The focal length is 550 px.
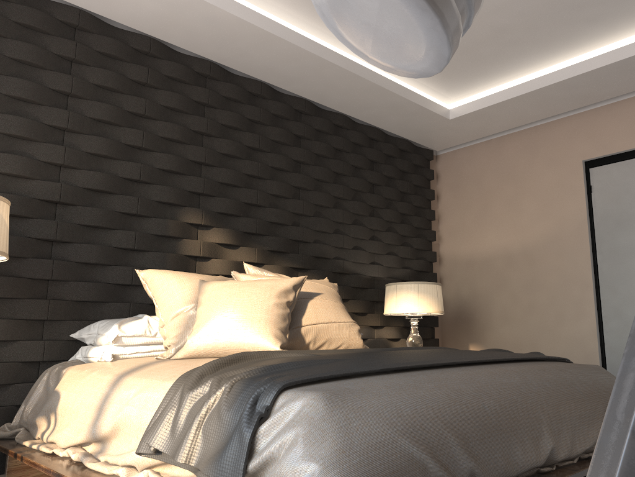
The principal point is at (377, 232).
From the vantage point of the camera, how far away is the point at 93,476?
1.77 m

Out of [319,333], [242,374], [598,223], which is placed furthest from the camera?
[598,223]

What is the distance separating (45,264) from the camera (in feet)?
8.91

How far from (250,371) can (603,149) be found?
3.62 metres

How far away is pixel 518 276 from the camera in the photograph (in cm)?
466

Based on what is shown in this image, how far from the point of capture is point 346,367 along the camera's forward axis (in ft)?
5.27

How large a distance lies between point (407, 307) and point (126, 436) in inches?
92.8

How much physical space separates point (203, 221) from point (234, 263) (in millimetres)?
333

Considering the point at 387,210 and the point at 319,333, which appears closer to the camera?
the point at 319,333

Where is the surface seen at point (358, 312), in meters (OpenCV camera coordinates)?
(-0.15, 0.62, 4.26)

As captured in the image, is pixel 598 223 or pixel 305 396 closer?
pixel 305 396

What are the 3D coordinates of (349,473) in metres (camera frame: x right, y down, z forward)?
(-0.06, 0.50, 1.14)

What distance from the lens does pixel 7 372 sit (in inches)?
99.9

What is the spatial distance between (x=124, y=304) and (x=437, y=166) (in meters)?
3.34

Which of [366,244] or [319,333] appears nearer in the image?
[319,333]

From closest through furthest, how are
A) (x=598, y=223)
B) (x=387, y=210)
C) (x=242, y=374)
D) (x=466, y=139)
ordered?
(x=242, y=374), (x=598, y=223), (x=387, y=210), (x=466, y=139)

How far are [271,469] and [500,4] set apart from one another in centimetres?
298

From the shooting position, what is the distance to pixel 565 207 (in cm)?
444

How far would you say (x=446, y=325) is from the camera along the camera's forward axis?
5.12 metres

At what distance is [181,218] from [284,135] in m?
1.03

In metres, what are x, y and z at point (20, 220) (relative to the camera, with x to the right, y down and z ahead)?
(-1.76, -0.06, 2.69)

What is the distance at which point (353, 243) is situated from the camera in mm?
4366

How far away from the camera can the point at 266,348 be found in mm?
2250
